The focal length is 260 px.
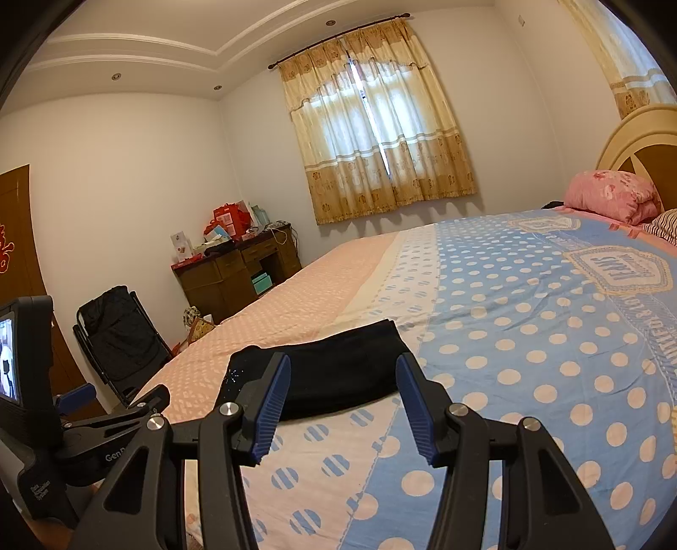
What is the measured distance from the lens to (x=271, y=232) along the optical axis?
96.85 inches

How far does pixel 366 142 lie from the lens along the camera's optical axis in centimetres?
214.8

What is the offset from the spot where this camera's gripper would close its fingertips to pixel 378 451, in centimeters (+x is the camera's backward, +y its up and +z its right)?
(-12.1, -14.2, 4.0)

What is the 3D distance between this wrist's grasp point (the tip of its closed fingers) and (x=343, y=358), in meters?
0.272

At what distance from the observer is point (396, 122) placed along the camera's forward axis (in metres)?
1.966

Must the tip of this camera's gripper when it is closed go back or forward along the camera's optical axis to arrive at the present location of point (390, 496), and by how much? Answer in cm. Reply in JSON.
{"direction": "forward", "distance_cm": 6.3}

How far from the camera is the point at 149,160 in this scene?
175.4 cm

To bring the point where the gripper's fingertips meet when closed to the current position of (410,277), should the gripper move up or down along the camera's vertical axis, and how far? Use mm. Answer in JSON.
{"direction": "up", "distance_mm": 76}

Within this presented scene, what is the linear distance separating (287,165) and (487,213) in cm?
208.1

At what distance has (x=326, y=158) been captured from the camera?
233.2cm

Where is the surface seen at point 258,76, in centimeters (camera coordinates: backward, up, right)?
(-224.8, 260.4, -99.7)

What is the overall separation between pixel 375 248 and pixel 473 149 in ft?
5.111

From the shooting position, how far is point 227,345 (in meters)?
0.585

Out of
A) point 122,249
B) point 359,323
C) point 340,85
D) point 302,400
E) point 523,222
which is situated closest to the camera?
point 302,400

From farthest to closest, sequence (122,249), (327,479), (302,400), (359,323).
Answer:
(122,249) > (359,323) > (302,400) > (327,479)

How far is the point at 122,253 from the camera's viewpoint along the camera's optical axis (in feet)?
5.127

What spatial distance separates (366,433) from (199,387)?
1.112 feet

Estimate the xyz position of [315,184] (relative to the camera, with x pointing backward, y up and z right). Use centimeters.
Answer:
(-247.1, 107.4, -26.1)

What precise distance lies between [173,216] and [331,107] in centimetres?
186.4

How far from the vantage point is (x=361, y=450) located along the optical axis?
0.255 meters

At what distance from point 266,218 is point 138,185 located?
149.0 cm

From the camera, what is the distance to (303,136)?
233.3 cm

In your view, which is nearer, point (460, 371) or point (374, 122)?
point (460, 371)

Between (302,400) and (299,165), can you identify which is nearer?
(302,400)

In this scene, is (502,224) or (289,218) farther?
(289,218)

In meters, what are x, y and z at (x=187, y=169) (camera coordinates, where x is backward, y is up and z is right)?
(-2.174, 1.267, -1.603)

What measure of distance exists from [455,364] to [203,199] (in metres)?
2.798
